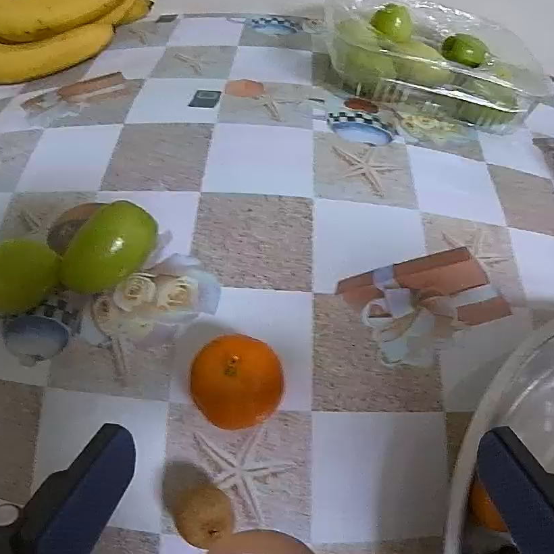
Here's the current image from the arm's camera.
**Question:** If rows were numbered upward starting from the bottom edge, which of the small brown fruit @ (203, 514) or the orange @ (236, 377) would be in a lower-numbered row?
**Answer:** the small brown fruit

**Question:** Sweeping your gaze down the frame from its upper edge, which would you notice first, the orange @ (236, 377) or the small brown fruit @ (203, 514)?
**Answer:** the orange

